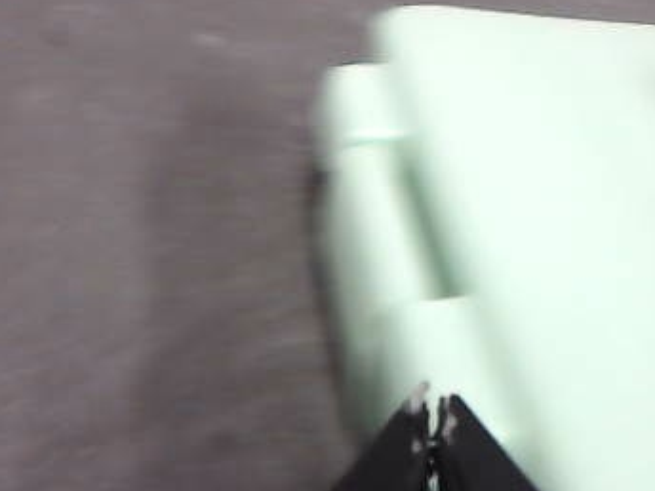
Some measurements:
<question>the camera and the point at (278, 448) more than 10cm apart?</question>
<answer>yep</answer>
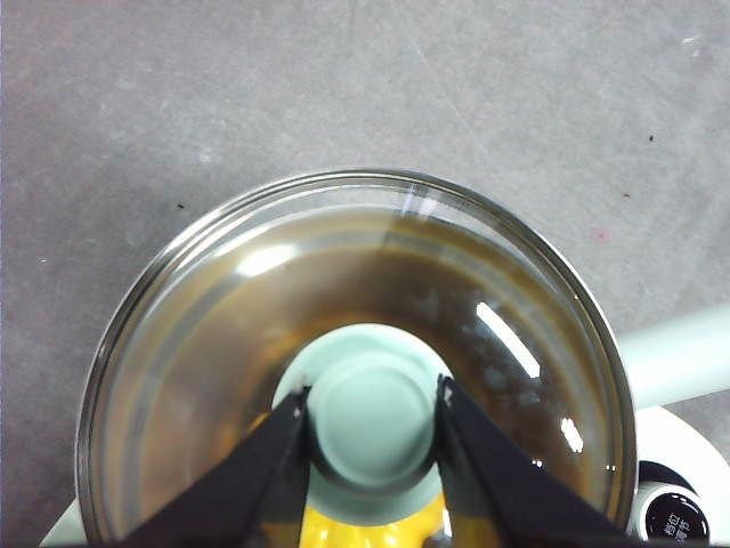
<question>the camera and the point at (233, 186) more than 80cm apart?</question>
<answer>nope</answer>
